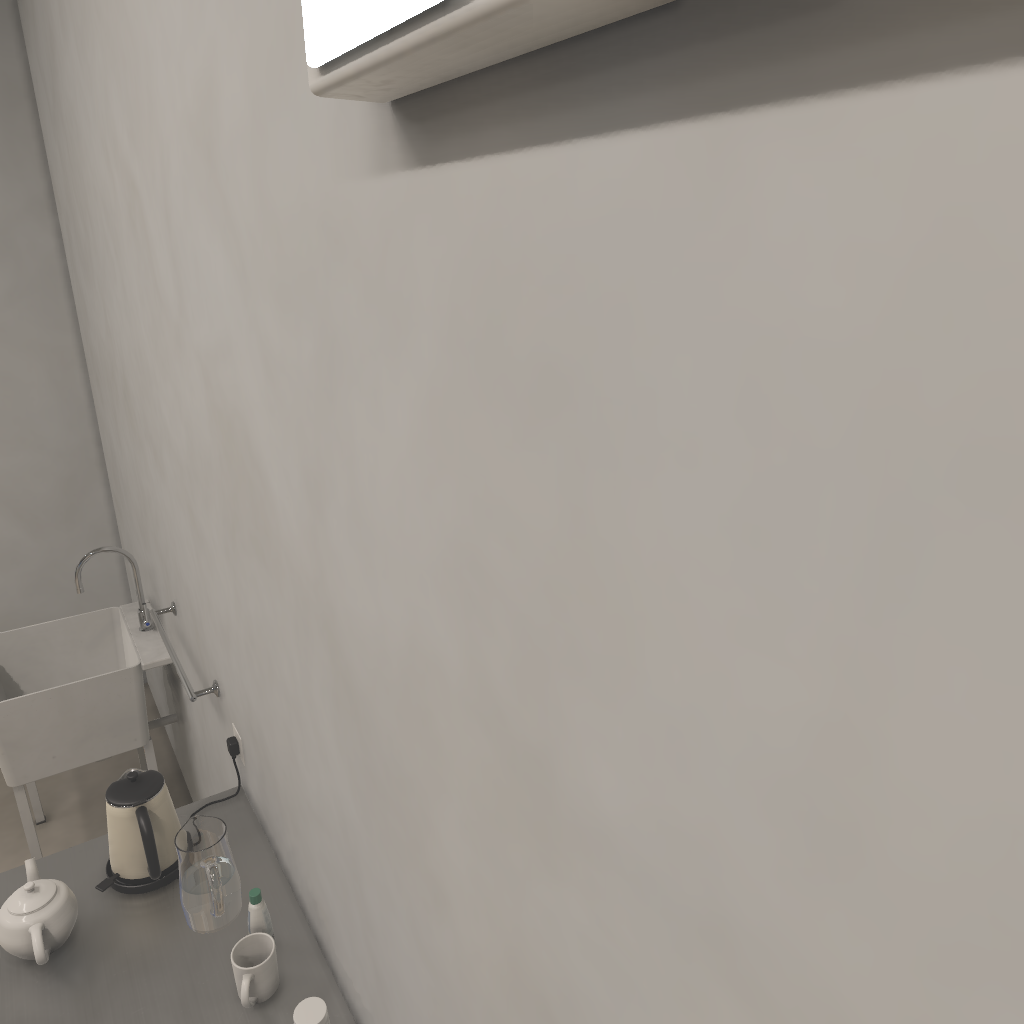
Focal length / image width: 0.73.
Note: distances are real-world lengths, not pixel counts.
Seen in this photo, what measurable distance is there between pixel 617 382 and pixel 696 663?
175 mm

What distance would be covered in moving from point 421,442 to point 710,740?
0.383 m

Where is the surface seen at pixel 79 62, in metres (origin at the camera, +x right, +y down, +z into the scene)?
(-1.144, -1.189, 2.014)

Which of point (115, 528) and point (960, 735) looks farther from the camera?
point (115, 528)

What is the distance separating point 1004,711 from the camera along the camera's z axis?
1.004 ft

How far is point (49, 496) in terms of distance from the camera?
3.641 m

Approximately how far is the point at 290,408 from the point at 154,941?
1.234 meters

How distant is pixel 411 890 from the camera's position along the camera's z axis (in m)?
0.988

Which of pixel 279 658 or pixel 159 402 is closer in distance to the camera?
pixel 279 658

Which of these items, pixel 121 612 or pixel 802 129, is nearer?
pixel 802 129

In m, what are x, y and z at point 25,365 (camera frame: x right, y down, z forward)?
(-2.200, -0.663, 3.443)

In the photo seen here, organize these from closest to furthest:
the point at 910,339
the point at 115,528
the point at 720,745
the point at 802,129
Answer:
the point at 910,339, the point at 802,129, the point at 720,745, the point at 115,528

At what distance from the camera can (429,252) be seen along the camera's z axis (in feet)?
2.064

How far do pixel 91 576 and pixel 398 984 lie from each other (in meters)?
3.370

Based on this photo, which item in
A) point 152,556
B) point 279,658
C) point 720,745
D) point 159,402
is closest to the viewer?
point 720,745

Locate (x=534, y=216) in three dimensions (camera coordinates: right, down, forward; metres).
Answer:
(0.015, -0.195, 0.502)

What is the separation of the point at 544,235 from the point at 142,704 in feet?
9.031

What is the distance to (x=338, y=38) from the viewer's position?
0.515m

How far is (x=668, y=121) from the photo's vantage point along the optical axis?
15.47 inches

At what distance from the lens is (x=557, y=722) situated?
600 mm

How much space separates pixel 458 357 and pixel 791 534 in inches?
13.17

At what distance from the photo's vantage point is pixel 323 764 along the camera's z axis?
4.098 feet

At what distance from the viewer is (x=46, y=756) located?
8.525ft
